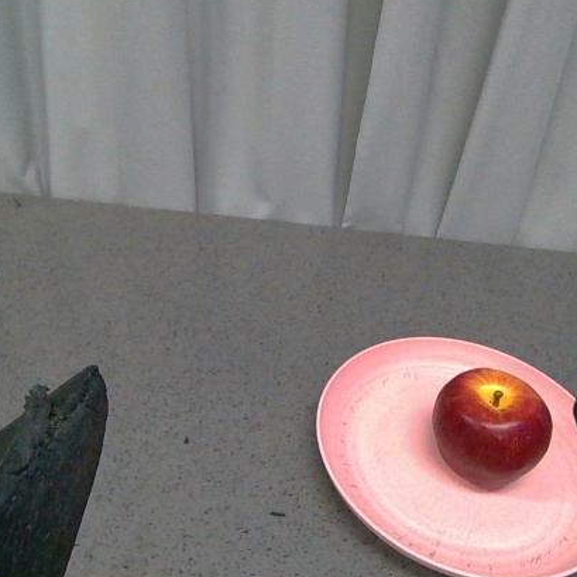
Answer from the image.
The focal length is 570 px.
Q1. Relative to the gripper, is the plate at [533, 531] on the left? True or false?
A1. False.

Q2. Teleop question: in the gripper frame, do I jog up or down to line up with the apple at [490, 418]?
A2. down

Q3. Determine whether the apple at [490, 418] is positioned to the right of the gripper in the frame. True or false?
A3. True.

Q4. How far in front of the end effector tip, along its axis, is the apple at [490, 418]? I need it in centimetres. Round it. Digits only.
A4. 21

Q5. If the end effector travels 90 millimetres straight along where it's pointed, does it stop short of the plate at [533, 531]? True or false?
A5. True.

